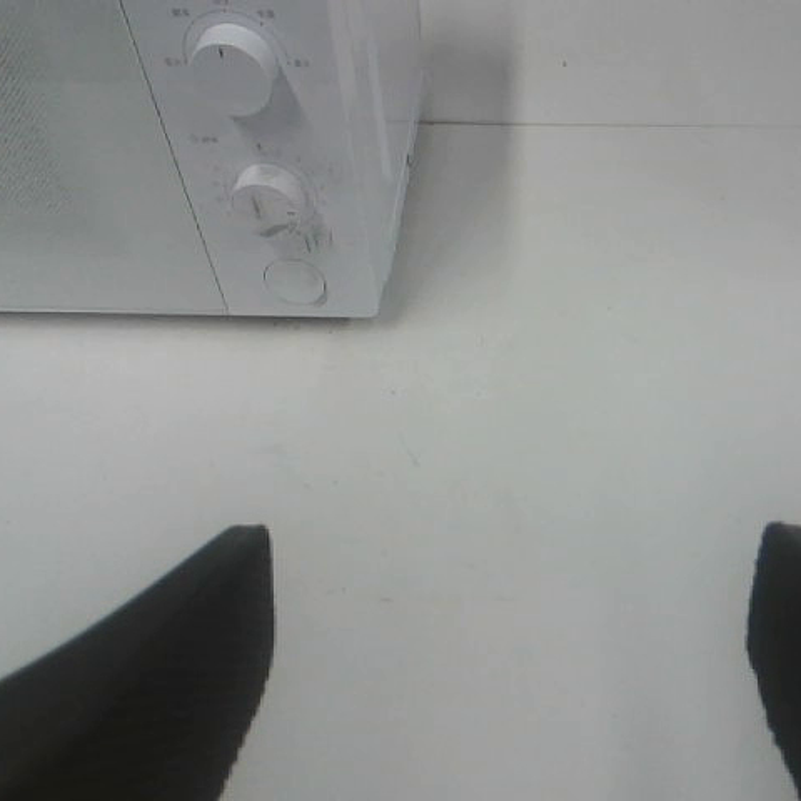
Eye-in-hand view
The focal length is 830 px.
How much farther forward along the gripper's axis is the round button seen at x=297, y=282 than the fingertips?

In the pointing direction, the distance still to close between the jaws and the round button seen at x=297, y=282 is 38.1 centimeters.

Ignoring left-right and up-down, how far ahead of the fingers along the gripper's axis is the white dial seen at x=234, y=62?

The approach-axis offset between the TCP and the white dial seen at x=234, y=62 is 29.9 centimeters.

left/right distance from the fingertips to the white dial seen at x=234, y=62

The horizontal offset in the image from the tool tip to the white dial seen at x=234, y=62 is 11.8 centimeters to the left.

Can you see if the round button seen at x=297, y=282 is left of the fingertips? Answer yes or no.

yes

